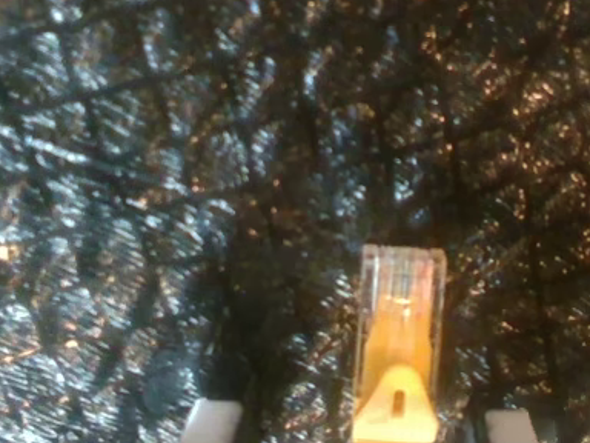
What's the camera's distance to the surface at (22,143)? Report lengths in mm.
~121 millimeters
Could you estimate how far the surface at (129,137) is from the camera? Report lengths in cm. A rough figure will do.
~12 centimeters
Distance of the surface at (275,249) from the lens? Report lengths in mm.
~130 millimeters
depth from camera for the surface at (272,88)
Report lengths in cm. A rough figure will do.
~12 centimeters
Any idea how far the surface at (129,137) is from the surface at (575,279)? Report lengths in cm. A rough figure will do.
~7 centimeters
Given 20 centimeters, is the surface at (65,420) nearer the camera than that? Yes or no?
Yes
